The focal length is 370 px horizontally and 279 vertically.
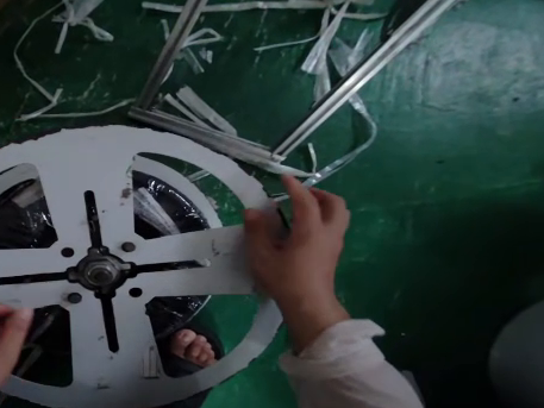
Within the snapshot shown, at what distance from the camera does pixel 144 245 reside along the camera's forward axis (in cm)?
34.9

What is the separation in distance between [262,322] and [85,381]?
194 millimetres

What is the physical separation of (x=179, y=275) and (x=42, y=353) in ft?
0.938

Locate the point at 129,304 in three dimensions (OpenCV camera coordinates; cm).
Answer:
(-12.4, 12.8, 33.8)

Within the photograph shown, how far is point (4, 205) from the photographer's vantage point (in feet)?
1.148

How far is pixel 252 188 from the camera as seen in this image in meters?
0.399

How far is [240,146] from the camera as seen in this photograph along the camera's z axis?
0.581m

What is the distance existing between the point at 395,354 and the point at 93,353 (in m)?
0.506

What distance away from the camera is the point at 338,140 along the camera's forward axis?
661mm

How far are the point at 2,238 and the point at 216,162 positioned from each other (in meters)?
0.252

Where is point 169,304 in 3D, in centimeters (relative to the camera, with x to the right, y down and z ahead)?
(-10.8, 15.7, 43.6)

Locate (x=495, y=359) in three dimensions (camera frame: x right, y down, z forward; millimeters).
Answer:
(320, 327, 766)

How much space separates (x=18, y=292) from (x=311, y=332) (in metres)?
0.260

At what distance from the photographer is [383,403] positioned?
0.302 meters

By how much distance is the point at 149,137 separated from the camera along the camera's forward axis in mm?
364

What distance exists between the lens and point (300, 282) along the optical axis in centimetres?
33.7

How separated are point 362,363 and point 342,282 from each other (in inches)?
13.33

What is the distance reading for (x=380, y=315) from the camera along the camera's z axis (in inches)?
26.62
